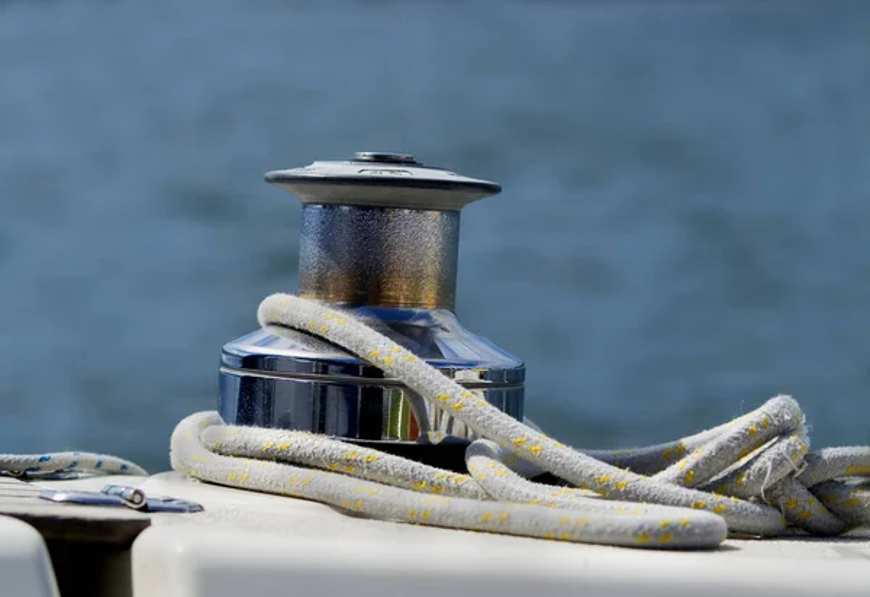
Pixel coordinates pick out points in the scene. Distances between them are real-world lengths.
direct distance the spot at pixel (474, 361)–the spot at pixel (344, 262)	3 in
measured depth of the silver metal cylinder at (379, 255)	39 in
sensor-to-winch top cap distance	39 in
